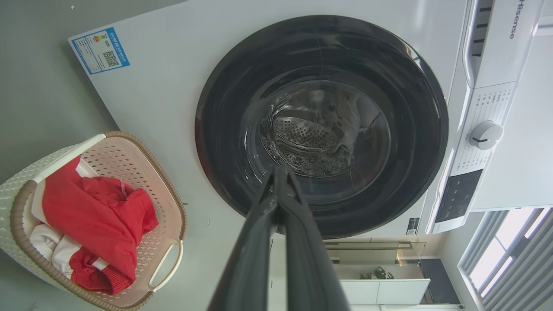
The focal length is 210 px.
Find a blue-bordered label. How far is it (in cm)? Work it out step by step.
Location: (98, 46)
Edge pixels: (93, 33), (106, 70)
Span in pixels = √((106 − 93)² + (70 − 33)²) = 39 px
Real span ≈ 6.8 cm
Distance from the camera = focal length × real span ÷ span in pixels = 210 × 6.8 ÷ 39 = 36.6 cm
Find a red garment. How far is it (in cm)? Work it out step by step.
Location: (100, 212)
Edge pixels: (71, 266), (116, 179)
Span in pixels = √((116 − 71)² + (266 − 179)²) = 98 px
Real span ≈ 17.9 cm
Distance from the camera = focal length × real span ÷ span in pixels = 210 × 17.9 ÷ 98 = 38.4 cm
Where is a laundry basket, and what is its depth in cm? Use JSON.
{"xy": [116, 157], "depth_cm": 40.7}
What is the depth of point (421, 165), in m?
0.402
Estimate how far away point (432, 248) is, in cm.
281.6
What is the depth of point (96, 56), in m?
0.393
